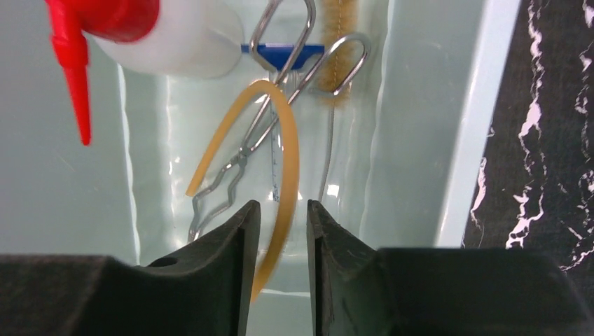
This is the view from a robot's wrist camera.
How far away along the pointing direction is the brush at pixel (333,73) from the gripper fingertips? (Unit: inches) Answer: 4.8 inches.
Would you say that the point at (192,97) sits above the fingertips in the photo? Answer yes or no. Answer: Yes.
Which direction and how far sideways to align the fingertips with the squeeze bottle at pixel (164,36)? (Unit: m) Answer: Left: 0.052 meters.
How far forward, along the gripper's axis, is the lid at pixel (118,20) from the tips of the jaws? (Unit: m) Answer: 0.034 meters.
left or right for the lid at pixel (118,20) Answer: Left.
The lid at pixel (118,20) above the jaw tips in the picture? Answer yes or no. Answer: Yes.
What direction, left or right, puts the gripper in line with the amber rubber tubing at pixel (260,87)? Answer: Left.
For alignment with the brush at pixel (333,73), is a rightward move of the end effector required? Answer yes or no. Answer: Yes.
